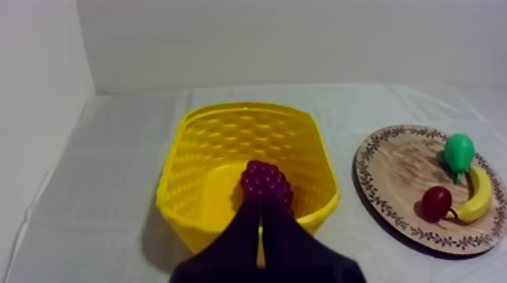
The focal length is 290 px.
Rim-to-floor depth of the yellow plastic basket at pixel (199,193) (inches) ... 4
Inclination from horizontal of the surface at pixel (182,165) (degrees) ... 77
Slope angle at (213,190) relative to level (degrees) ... 2
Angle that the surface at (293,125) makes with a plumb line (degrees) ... 6
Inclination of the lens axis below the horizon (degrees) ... 38
